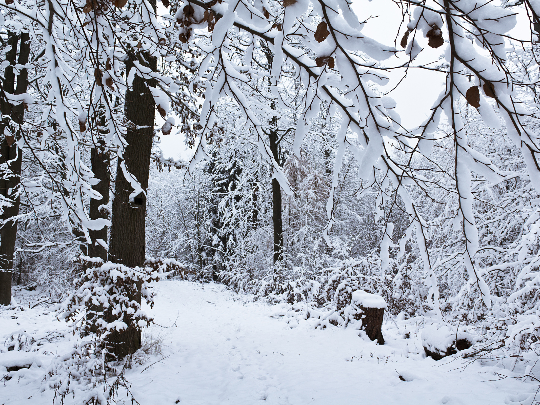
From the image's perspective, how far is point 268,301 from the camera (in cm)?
978

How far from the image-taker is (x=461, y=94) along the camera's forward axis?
1.12 meters

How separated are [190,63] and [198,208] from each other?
51.2ft

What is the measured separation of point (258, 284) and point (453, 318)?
6039 mm

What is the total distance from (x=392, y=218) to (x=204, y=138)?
44.2ft

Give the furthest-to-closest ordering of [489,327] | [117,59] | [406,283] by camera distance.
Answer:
[406,283]
[489,327]
[117,59]

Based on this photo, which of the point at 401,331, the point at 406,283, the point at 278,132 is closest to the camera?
the point at 401,331

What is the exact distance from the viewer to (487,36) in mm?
1103

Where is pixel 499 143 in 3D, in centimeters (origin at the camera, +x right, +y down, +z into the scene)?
(511, -132, 712)

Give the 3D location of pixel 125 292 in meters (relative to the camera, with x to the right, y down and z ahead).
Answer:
(-1.74, 1.09, 3.91)

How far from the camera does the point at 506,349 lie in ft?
12.7

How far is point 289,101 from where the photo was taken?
6242 mm

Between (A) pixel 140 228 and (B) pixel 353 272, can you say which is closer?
(A) pixel 140 228

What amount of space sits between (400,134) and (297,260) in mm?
10372

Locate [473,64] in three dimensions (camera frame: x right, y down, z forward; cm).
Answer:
(68, -46, 107)

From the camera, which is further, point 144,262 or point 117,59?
point 144,262

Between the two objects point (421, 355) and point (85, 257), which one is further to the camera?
point (421, 355)

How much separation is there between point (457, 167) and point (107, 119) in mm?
2451

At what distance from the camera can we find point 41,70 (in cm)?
790

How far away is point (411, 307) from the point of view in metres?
7.75

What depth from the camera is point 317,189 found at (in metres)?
11.9

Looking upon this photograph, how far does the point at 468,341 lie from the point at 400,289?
3.29m

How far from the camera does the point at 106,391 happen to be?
3.21 meters
